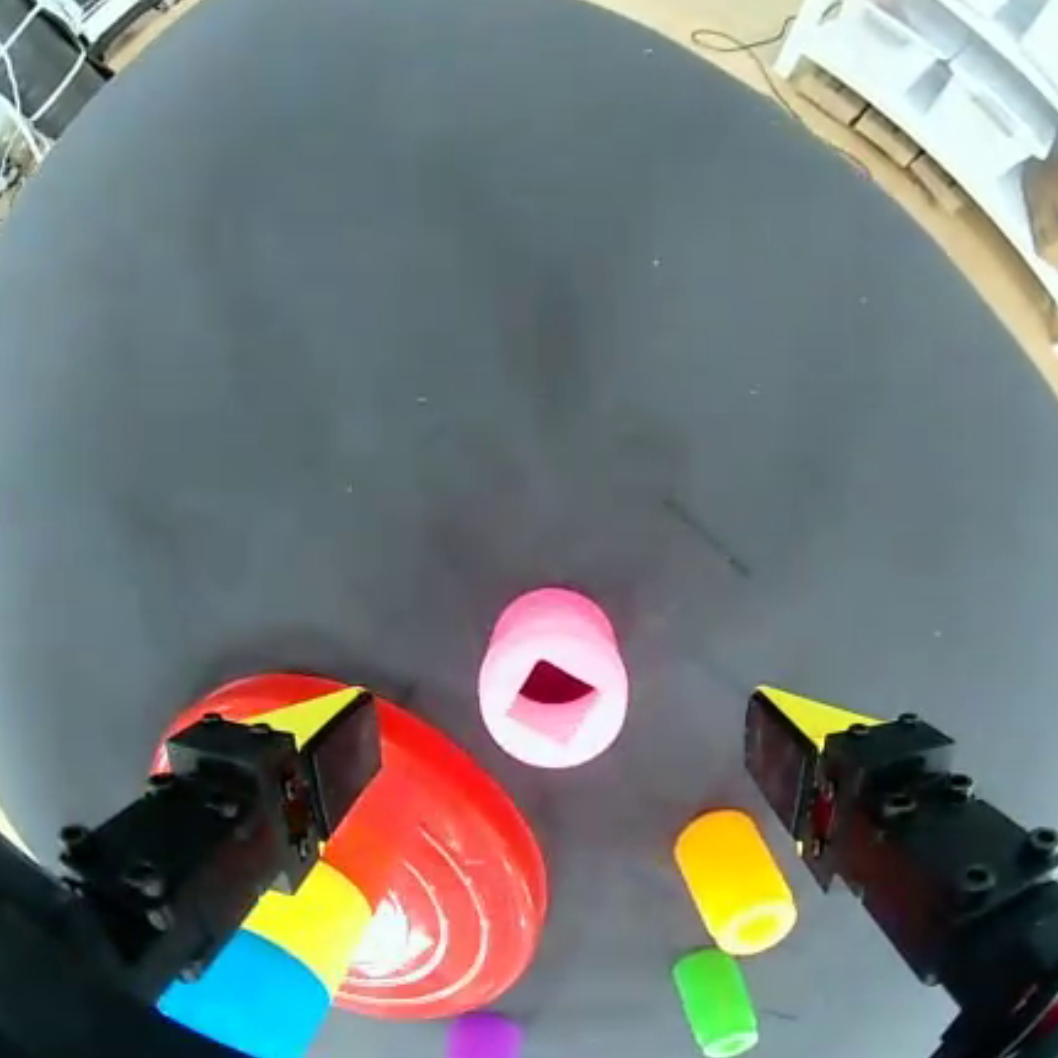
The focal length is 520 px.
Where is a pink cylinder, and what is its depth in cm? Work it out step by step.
Pixel: (554, 680)
Endpoints: (481, 677), (626, 677)
Size in pixels = 626 - 481 = 145 px
True size ≈ 3.2 cm
Depth = focal length * true size / size in pixels = 520 * 3.2 / 145 = 11.5 cm
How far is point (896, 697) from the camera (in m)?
0.165
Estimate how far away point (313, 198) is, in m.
0.159
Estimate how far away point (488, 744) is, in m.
0.161
